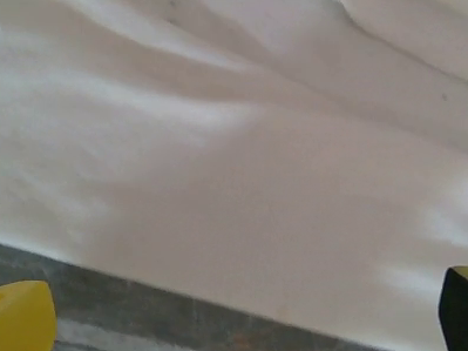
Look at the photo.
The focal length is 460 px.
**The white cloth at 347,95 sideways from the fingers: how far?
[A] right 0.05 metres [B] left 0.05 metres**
[A]

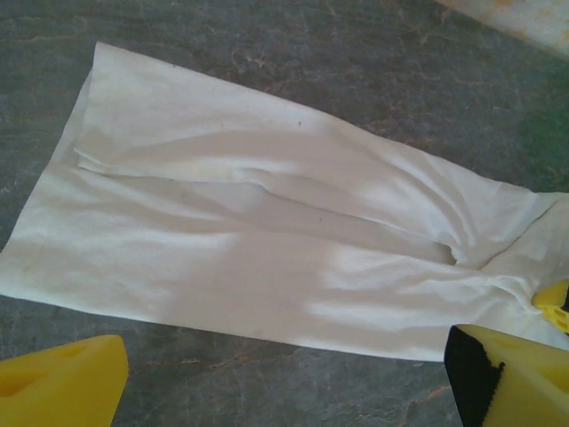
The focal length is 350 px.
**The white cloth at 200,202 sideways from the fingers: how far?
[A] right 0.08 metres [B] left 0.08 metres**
[B]

